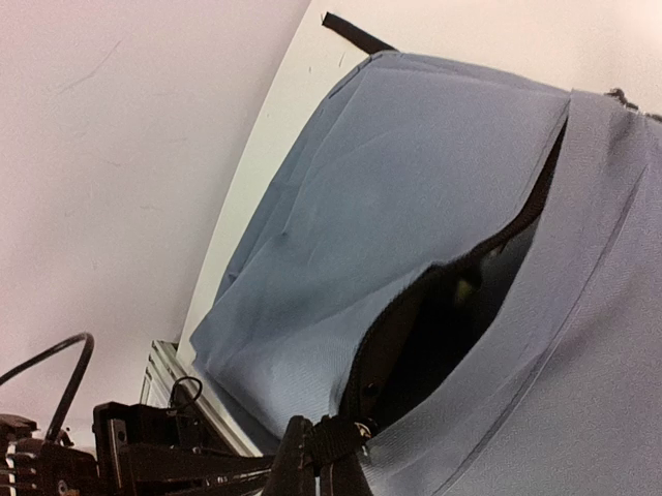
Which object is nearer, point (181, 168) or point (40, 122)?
point (40, 122)

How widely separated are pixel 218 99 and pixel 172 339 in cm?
41.0

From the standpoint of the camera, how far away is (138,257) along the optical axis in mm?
497

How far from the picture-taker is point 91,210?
430mm

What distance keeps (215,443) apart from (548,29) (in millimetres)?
609

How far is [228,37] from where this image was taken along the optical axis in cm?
48.7

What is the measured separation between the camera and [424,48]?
1.143ft

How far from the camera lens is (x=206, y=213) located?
0.555 m

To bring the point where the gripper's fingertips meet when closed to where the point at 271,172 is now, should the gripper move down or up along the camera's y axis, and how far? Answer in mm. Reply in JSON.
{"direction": "up", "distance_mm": 157}

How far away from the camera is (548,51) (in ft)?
0.808

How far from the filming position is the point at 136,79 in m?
0.418

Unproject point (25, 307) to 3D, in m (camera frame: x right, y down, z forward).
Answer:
(-0.435, 0.085, 0.389)

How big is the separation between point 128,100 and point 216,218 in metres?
0.239

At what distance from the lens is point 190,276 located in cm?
56.7

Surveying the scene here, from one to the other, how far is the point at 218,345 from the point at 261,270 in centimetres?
5.4

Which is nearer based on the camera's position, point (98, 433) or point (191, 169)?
point (98, 433)

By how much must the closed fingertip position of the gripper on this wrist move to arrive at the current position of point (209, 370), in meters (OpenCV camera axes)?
(-0.074, 0.025, 0.114)

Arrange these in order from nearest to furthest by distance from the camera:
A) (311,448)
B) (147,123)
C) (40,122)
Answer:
(311,448), (40,122), (147,123)

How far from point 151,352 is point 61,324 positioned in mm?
169

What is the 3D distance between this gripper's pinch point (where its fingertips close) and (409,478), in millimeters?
61

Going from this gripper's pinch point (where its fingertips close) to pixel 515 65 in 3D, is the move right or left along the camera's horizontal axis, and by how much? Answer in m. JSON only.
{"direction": "right", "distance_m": 0.176}

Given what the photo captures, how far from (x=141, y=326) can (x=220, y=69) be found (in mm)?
433

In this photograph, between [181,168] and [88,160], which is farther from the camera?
[181,168]

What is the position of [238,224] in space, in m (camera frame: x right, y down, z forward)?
(-0.123, -0.035, 0.506)

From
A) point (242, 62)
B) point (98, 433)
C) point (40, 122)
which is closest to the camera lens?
point (98, 433)

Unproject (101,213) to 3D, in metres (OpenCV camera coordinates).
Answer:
(-0.317, -0.051, 0.442)

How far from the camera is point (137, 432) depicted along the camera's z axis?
167mm
